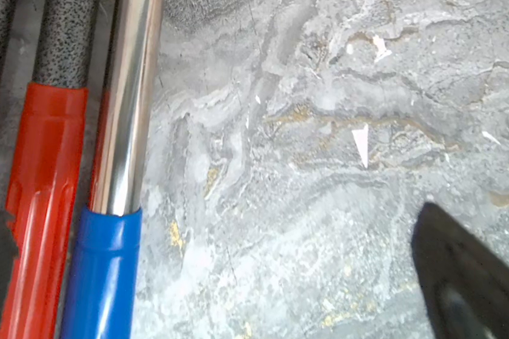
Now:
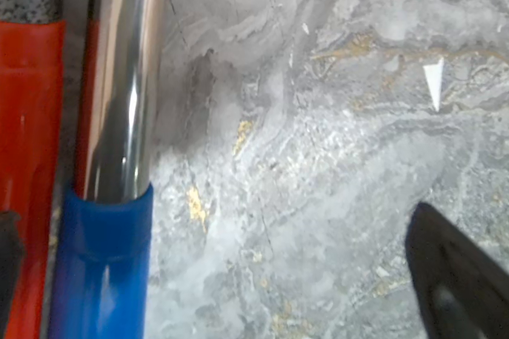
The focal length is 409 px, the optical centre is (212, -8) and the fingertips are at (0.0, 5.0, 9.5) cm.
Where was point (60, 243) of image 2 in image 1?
[76, 245]
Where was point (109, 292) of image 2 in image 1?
[112, 281]
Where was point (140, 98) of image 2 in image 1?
[135, 140]
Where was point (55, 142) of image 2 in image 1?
[77, 174]
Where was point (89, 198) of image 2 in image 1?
[99, 211]
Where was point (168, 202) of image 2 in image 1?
[154, 230]
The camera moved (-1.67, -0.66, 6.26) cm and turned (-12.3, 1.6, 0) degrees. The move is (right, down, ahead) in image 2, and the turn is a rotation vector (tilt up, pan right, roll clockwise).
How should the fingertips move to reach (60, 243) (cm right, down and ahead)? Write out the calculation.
In image 1: (76, 245)
Lens distortion: small
Corrected for the turn = (76, 245) rotated by (12.3, -1.6, 0) degrees = (77, 138)
Shift in y = 138 - 243 = -105 px
Pixels from centre = 138 - (-8) = 146 px
Depth = (focal length * move down - pixels from centre * move ahead) / shift = (409 * (-0.66) - 146 * 6.26) / (-105) = (-269.94 - 913.96) / (-105) = -1183.9 / (-105) = 11.3 cm
Right of the camera: about -4.1 cm
Down from the camera: about 6.5 cm
Offset = (right, down, depth) - fingertips = (-4.1, 6.5, 11.3) - (0.0, 5.0, 9.5) = (-4.1, 1.5, 1.8) cm
If I closed now, would that point be between the fingertips? no
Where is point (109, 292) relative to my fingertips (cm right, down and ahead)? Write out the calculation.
In image 1: (112, 281)
Lens distortion: small
Corrected for the turn = (112, 281) rotated by (12.3, -1.6, 0) degrees = (112, 167)
Shift in y = 167 - 292 = -125 px
Pixels from centre = 167 - (-8) = 175 px
Depth = (focal length * move down - pixels from centre * move ahead) / shift = (409 * (-0.66) - 175 * 6.26) / (-125) = (-269.94 - 1095.5) / (-125) = -1365.44 / (-125) = 10.9 cm
Right of the camera: about -2.7 cm
Down from the camera: about 7.5 cm
Offset = (right, down, depth) - fingertips = (-2.7, 7.5, 10.9) - (0.0, 5.0, 9.5) = (-2.7, 2.5, 1.4) cm
If I closed now, would that point be between the fingertips? no
